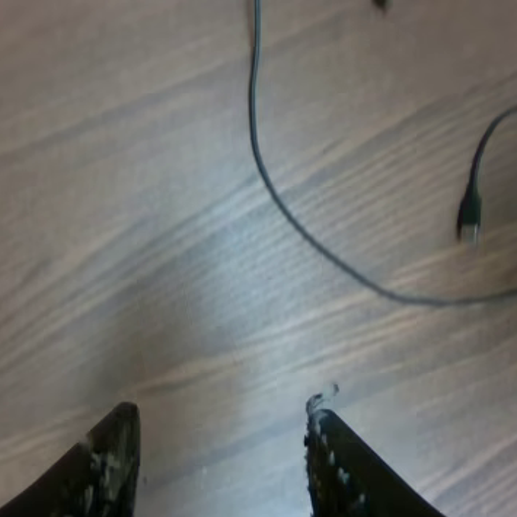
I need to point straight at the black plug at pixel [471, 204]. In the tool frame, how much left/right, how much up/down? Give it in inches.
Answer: right by 7.8, down by 2.2
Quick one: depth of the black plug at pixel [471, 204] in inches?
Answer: 15.4
